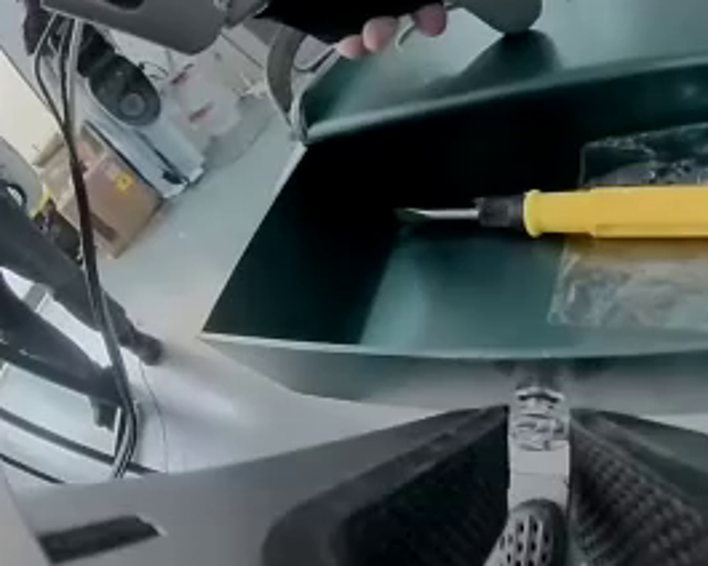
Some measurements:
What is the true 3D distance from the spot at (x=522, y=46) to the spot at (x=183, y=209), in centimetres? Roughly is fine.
about 273 cm
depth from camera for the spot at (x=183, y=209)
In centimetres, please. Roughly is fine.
about 261 cm
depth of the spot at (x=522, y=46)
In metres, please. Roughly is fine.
about 0.15 m
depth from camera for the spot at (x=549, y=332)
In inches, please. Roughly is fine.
about 5 in
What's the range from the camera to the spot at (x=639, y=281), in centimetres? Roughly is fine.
about 12 cm
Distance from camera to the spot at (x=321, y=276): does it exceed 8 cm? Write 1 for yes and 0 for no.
1
